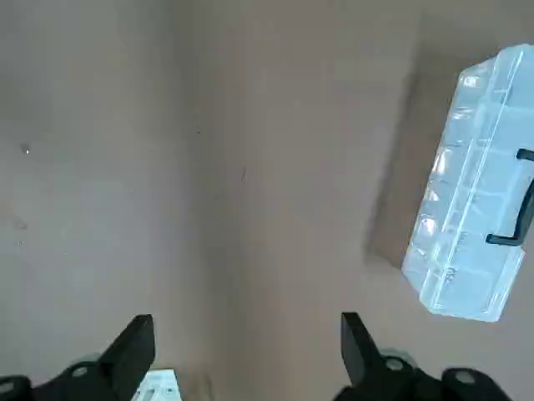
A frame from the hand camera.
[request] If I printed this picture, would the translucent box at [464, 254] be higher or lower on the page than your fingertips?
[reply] Higher.
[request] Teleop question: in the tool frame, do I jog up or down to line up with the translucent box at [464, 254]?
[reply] Down.
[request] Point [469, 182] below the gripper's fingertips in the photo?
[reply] No.
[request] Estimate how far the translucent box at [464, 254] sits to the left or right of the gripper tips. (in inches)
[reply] Right 11.5 in.
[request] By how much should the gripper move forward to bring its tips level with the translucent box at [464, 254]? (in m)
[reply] 0.307 m.
